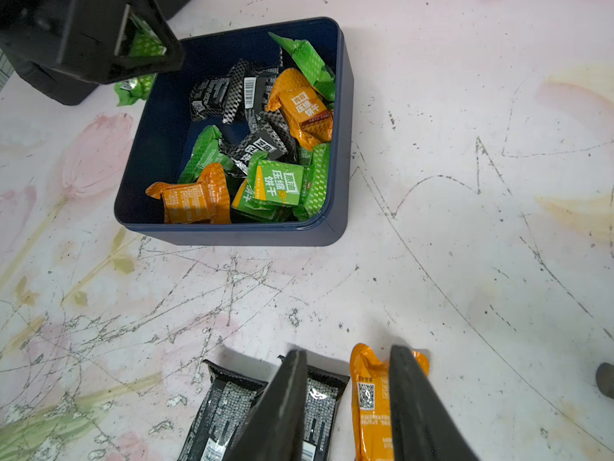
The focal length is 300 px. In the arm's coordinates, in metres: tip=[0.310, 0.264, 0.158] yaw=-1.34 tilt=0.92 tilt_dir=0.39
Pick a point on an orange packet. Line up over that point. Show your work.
Orange packet: pixel (367, 404)
Spot straight below the gripper: (379, 356)
Gap right in the image ≈ -0.009 m
Gap up in the image ≈ -0.025 m
Image right, in the arm's axes = (cos(yaw), sin(yaw)) = (cos(-1.34), sin(-1.34)) = (0.229, -0.973)
Image up, in the arm's axes = (-sin(yaw), cos(yaw)) = (0.973, 0.229)
Move = gap right × image right + gap up × image up = -0.009 × (0.229, -0.973) + (-0.025) × (0.973, 0.229) = (-0.026, 0.003) m
Goal = tip + move = (0.310, 0.264) + (-0.026, 0.003) = (0.284, 0.267) m
Distance to move = √((-0.026)² + 0.003²) = 0.026 m
Lined up already (within 0.02 m)? 0.026 ≥ 0.02, so no
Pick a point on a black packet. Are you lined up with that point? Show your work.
Black packet: pixel (216, 423)
Spot straight below the gripper: (379, 356)
Gap right in the image ≈ -0.116 m
Gap up in the image ≈ -0.040 m
Image right, in the arm's axes = (cos(yaw), sin(yaw)) = (cos(-1.34), sin(-1.34)) = (0.229, -0.973)
Image up, in the arm's axes = (-sin(yaw), cos(yaw)) = (0.973, 0.229)
Move = gap right × image right + gap up × image up = -0.116 × (0.229, -0.973) + (-0.040) × (0.973, 0.229) = (-0.065, 0.104) m
Goal = tip + move = (0.310, 0.264) + (-0.065, 0.104) = (0.245, 0.368) m
Distance to move = √((-0.065)² + 0.104²) = 0.123 m
Lined up (within 0.02 m)? 0.123 ≥ 0.02, so no
